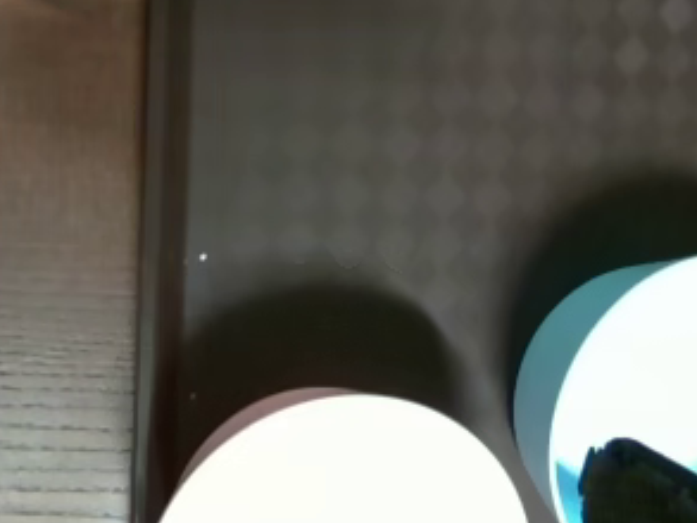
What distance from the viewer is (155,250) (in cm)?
25.2

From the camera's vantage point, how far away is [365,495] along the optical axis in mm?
276

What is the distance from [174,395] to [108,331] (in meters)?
0.031

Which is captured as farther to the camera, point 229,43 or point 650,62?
point 650,62

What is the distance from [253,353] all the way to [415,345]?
59 millimetres

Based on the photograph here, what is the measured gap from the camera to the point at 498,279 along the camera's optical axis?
0.953 feet

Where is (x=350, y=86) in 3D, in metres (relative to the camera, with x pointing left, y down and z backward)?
(0.000, -0.060, -0.265)

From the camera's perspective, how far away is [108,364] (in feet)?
0.836

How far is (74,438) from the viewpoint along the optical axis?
25.5cm

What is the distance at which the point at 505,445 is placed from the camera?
30.0cm

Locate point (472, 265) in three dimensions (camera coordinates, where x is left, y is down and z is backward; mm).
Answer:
(-43, 1, -287)

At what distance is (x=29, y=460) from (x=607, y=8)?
0.852ft

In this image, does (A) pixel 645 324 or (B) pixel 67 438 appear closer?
(B) pixel 67 438

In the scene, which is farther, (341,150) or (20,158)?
(341,150)

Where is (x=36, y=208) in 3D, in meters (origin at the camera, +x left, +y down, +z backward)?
(0.102, -0.017, -0.241)

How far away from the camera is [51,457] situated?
0.253 m

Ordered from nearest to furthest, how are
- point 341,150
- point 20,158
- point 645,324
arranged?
1. point 20,158
2. point 341,150
3. point 645,324

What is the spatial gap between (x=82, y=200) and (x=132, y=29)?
0.059 meters

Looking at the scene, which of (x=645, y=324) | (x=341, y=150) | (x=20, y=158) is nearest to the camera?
(x=20, y=158)

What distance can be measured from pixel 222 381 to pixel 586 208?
0.485 feet

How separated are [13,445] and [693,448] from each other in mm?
248

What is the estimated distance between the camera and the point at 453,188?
0.281m

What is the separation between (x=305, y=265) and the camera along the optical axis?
268mm
